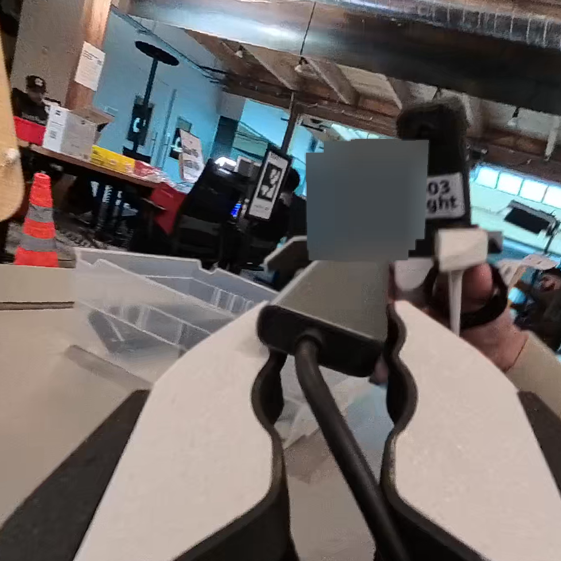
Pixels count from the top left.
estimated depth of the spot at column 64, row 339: 52.9 centimetres
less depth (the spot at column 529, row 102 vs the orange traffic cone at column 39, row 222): The orange traffic cone at column 39, row 222
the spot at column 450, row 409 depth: 8.2 centimetres
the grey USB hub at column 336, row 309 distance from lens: 10.6 centimetres
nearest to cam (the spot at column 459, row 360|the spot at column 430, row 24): The spot at column 459, row 360
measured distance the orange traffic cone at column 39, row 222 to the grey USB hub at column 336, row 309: 203.9 centimetres
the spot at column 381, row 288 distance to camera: 12.6 centimetres
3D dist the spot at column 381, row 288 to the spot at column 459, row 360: 3.6 centimetres
